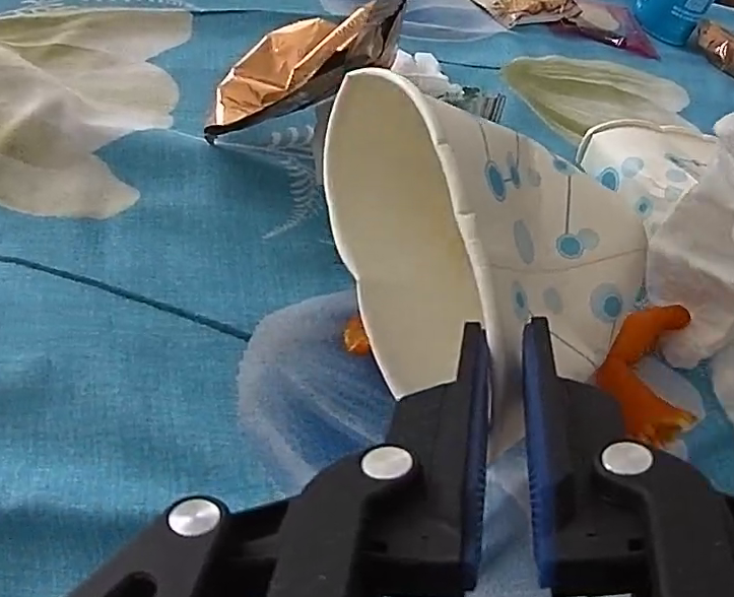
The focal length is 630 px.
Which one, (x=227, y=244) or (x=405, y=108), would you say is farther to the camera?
(x=227, y=244)

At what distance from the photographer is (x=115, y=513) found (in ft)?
0.452

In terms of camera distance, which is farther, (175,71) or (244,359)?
(175,71)

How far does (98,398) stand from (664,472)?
0.138m

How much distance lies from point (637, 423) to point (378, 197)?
101 millimetres

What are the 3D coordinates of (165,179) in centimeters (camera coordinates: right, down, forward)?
(-7.2, -3.9, 20.9)

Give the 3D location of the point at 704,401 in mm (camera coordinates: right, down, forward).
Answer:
(114, 40, 194)

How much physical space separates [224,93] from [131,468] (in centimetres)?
13.5

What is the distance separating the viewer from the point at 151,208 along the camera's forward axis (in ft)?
0.658

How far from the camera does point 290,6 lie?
29.7 centimetres

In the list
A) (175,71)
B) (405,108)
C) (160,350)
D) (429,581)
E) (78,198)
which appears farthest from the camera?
(175,71)

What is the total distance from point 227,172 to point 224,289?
51 millimetres

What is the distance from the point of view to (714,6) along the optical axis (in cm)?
46.4

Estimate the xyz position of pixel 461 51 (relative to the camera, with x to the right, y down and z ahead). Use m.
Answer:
(0.046, -0.127, 0.302)

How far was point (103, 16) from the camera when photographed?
258 millimetres

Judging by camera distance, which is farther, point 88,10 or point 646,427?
point 88,10

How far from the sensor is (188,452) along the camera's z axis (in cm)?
15.5

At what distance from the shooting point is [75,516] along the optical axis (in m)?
0.134

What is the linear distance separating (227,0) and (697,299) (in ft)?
0.849

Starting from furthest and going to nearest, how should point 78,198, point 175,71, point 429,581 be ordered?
point 175,71
point 78,198
point 429,581

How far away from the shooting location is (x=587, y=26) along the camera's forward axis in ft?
1.167

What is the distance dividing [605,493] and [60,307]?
0.156 m

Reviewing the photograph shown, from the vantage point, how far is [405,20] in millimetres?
310
